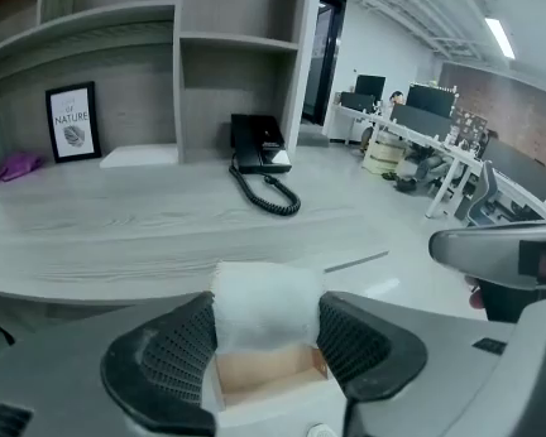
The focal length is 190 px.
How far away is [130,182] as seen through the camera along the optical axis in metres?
0.31

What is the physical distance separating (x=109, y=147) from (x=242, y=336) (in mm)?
597

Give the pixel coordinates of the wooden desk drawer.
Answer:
[271, 375]

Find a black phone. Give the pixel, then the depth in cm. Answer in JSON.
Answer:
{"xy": [257, 144], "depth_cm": 40.9}

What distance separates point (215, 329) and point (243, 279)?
0.03m

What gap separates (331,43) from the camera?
2367mm

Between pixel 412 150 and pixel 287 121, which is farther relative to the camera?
pixel 412 150

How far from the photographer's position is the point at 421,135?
5.368 ft

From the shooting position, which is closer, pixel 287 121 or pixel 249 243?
pixel 249 243

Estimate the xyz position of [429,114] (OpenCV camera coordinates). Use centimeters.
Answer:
(167.2, -104.5, 150.6)

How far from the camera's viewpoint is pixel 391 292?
1.05 meters

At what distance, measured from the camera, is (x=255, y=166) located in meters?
0.38

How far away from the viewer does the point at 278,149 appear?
1.372 ft

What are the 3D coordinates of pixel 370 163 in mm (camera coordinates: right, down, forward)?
(1427, -769, 2510)

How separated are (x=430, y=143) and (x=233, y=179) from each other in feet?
7.25

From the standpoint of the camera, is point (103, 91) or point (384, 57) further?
point (384, 57)

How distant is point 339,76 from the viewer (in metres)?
2.70

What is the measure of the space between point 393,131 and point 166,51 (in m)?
2.55

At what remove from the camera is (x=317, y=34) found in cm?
245.4
